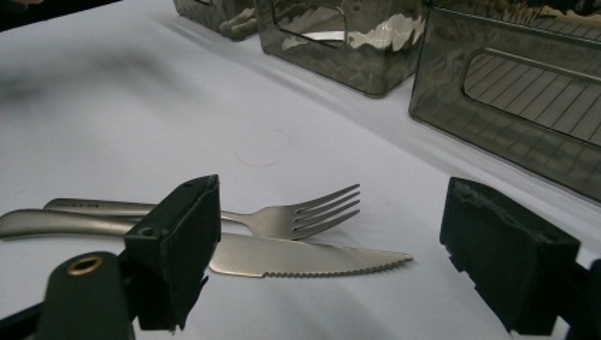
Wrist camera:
Question: Estimate how far the spot at pixel <272, 94> lies from the spot at pixel <193, 57> in the physical scene.
Answer: About 12.6 cm.

Question: Find the real distance, not the image one, between the spot at pixel <299, 257> and the spot at pixel <294, 135>.
Answer: About 9.7 cm.

Question: Quick one: the spot at pixel <299, 257> or the spot at pixel <139, 121>, which is farther out from the camera?
Answer: The spot at pixel <139, 121>.

Question: How far does the camera sit from the spot at pixel <254, 37>?
Answer: About 35.2 cm.

Question: Q: distance between the spot at pixel <139, 121> and the spot at pixel <224, 278>?
Answer: About 16.9 cm.

Question: How do the spot at pixel <294, 135> and the spot at pixel <193, 57> compare, which is closer to the camera?
Answer: The spot at pixel <294, 135>.

